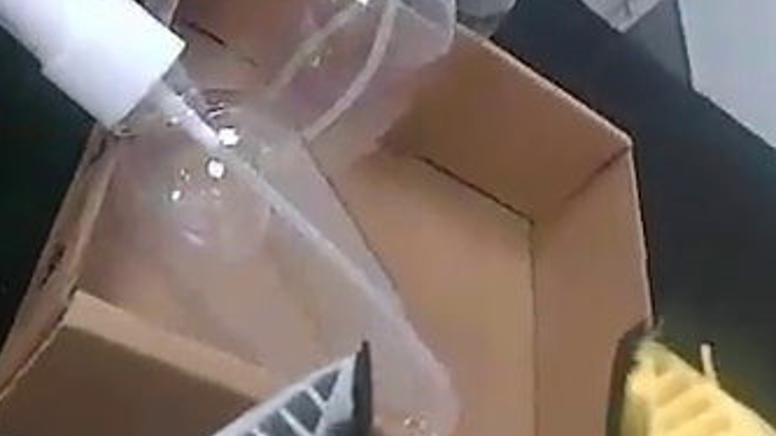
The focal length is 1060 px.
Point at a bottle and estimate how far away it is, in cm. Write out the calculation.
Position in the image: (231, 204)
Edges: (139, 230), (279, 126)
Size in pixels = sqrt((279 - 139)**2 + (230 - 126)**2) = 174 px
True size ~ 3.7 cm
Distance from the camera = focal length * true size / size in pixels = 1060 * 3.7 / 174 = 22.5 cm
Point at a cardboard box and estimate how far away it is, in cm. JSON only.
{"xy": [497, 208], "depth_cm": 37.3}
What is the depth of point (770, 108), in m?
1.13
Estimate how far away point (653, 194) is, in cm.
45.6
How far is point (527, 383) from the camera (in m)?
0.33
